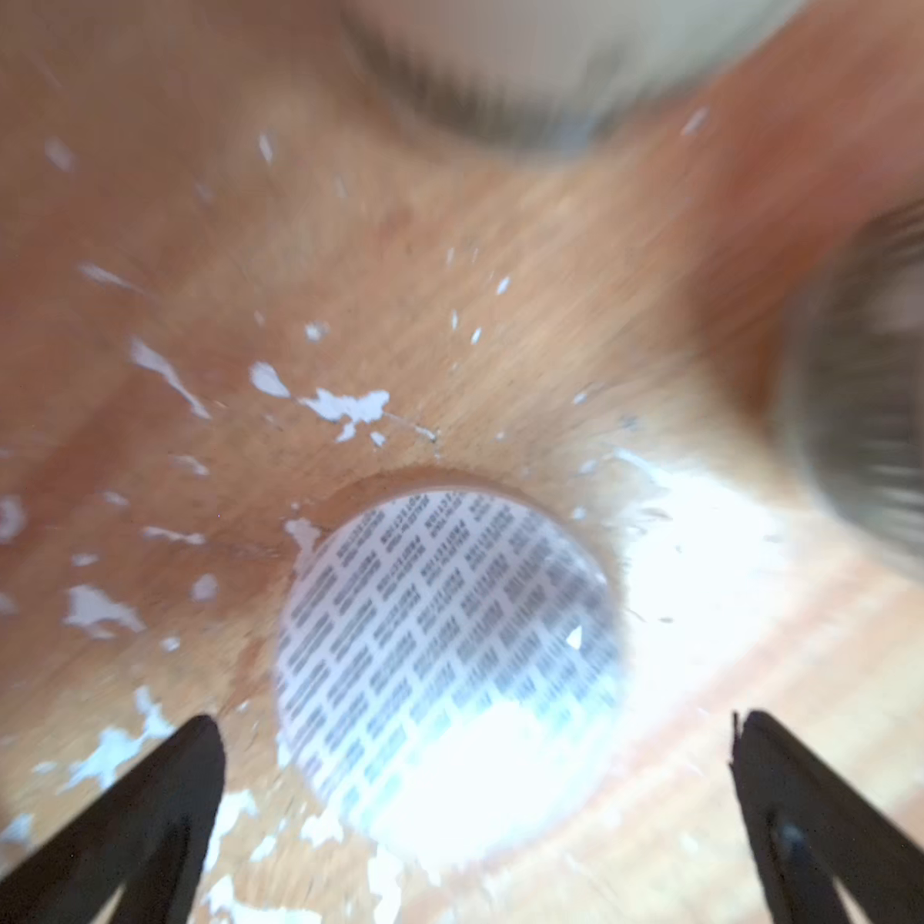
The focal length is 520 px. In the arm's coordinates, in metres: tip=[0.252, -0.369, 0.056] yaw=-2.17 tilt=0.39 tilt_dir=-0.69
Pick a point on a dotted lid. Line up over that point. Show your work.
Dotted lid: at (445, 640)
Where the gripper would land: (468, 665)
Gap right in the image ~ -0.006 m
Gap up in the image ~ 0.005 m
Image right, in the arm's axes = (cos(yaw), sin(yaw)) = (cos(-2.17), sin(-2.17)) = (-0.564, -0.826)
Image up, in the arm's axes = (-sin(yaw), cos(yaw)) = (0.826, -0.564)
Move = gap right * image right + gap up * image up = -0.006 * (-0.564, -0.826) + 0.005 * (0.826, -0.564) = (0.008, 0.002) m
Target = tip + move = (0.252, -0.369) + (0.008, 0.002) = (0.260, -0.367) m
Length of the move = sqrt(0.008**2 + 0.002**2) = 0.008 m
Lined up before the move (within 0.02 m)? 0.008 < 0.02, so yes
